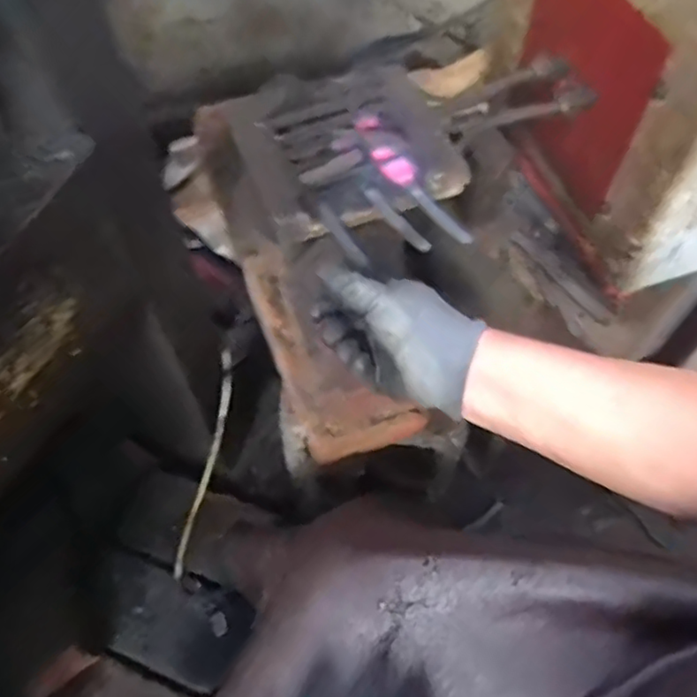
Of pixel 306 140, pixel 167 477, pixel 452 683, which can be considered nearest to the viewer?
pixel 452 683

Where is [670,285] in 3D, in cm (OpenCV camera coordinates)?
(33.3, -6.5, 65.9)

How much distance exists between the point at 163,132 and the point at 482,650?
1.143 metres

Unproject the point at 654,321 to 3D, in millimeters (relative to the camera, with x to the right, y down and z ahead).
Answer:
(332, -30, 691)

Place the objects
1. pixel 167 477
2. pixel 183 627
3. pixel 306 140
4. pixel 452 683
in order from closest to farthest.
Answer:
pixel 452 683, pixel 306 140, pixel 183 627, pixel 167 477

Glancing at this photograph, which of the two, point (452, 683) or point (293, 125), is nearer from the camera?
point (452, 683)

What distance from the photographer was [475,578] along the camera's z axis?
1.321 ft

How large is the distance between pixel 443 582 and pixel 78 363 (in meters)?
0.653

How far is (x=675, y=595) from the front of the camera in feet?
1.251

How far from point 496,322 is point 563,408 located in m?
0.382

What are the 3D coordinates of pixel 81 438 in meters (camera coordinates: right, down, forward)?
(-0.372, 0.126, 0.889)

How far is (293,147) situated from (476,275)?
280 mm

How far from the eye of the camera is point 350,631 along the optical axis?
0.408 metres

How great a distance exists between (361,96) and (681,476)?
0.414 metres

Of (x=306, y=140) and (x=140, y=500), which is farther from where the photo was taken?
(x=140, y=500)

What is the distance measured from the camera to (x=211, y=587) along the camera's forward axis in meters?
0.864

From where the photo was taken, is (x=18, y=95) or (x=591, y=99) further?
(x=591, y=99)

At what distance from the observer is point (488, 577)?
0.402 m

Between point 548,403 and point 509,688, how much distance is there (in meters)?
0.180

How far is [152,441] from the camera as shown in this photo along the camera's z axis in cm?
92.6

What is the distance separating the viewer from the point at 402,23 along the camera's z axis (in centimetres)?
122.9

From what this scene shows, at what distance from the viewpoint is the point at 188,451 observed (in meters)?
0.933

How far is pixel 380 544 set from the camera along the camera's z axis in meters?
0.507
